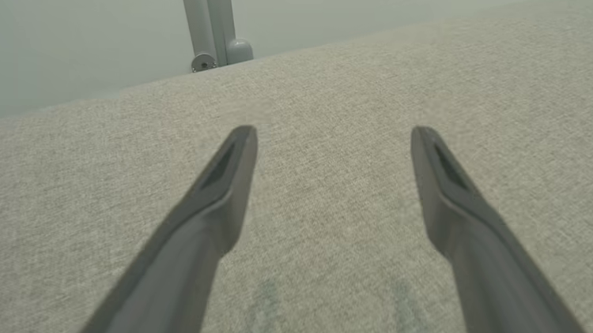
### So how far is the point at (26, 302) from the point at (226, 64)?
A. 20.4 inches
B. 41.2 inches
A.

### how far behind the point at (557, 163), depth-wise, is the point at (226, 64)?
A. 26.1 inches
B. 61.8 inches
C. 17.0 inches
D. 40.2 inches
C.

### Given the point at (319, 55) and the point at (564, 202), return the one farther from the camera.
A. the point at (319, 55)
B. the point at (564, 202)
A.

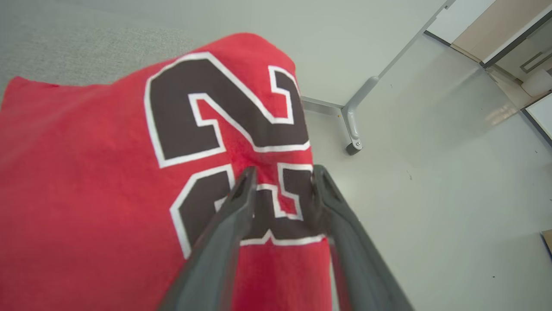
### So how far is the point at (157, 33) from the point at (105, 15)?
A. 2.4 inches
B. 1.7 inches
A.

### how far behind the point at (106, 67), depth-wise, is the point at (105, 15)?
A. 1.1 inches
B. 1.8 inches
B.

### Given the point at (79, 34) and the point at (171, 46), return the one farther from the camera.
A. the point at (171, 46)
B. the point at (79, 34)
A.

